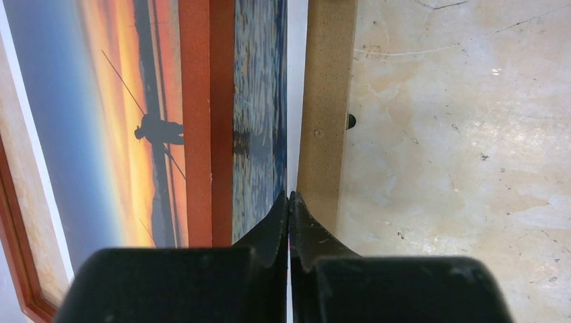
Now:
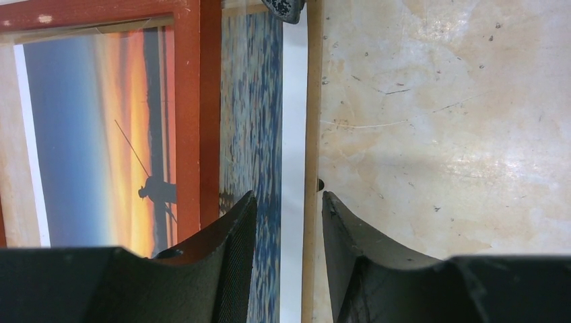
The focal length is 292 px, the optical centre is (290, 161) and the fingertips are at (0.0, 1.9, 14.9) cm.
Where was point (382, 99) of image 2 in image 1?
[428, 16]
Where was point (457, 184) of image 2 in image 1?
[516, 126]
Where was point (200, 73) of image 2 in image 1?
out of view
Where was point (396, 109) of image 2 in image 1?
[446, 29]
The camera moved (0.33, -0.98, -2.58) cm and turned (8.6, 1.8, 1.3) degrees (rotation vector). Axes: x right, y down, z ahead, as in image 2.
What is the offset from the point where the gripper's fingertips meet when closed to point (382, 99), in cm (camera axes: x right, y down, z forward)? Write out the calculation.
Same point in image 1: (428, 16)
Lens distortion: small
With the camera's turn undone = (428, 16) rotated by (-8.6, -1.8, -1.3) degrees = (407, 66)
Disparity in y = 66 - 99 = -33 px
Pixels from centre = 66 - 161 = -95 px
Depth = (focal length * move down - pixels from centre * move ahead) / disparity = (292 * (-0.98) - (-95) * (-2.58)) / (-33) = (-286.16 - 245.1) / (-33) = -531.26 / (-33) = 16.1 cm
Right of the camera = (x - centre x) * depth / focal length = (382 - 290) * 16.1 / 292 = 5.1 cm
Down from the camera = (y - centre y) * depth / focal length = (99 - 161) * 16.1 / 292 = -3.4 cm
Offset = (right, down, depth) - fingertips = (5.1, -3.4, 16.1) - (0.0, 1.9, 14.9) = (5.1, -5.3, 1.2) cm
Is that point where the fingertips would close? no
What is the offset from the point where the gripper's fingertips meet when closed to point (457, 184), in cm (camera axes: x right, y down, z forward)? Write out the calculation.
Same point in image 1: (516, 126)
Lens distortion: small
With the camera's turn undone = (516, 126) rotated by (-8.6, -1.8, -1.3) degrees = (500, 165)
Disparity in x = 500 - 457 = 43 px
Pixels from centre = 500 - 290 = 210 px
Depth = (focal length * move right - pixels from centre * move ahead) / disparity = (292 * 0.33 - 210 * (-2.58)) / 43 = (96.36 - (-541.8)) / 43 = 638.16 / 43 = 14.8 cm
Right of the camera = (x - centre x) * depth / focal length = (457 - 290) * 14.8 / 292 = 8.5 cm
Down from the camera = (y - centre y) * depth / focal length = (184 - 161) * 14.8 / 292 = 1.2 cm
Offset = (right, down, depth) - fingertips = (8.5, 1.2, 14.8) - (0.0, 1.9, 14.9) = (8.5, -0.7, -0.1) cm
Is that point where the fingertips would close? no
